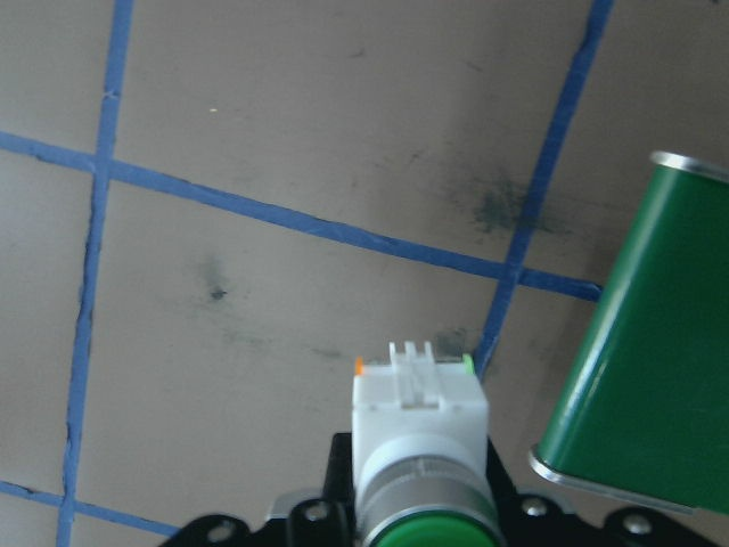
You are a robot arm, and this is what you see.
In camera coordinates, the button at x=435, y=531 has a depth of 4.0 inches.
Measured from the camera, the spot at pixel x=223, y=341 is 12.9 inches away.
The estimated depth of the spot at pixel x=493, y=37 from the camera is 10.7 inches.
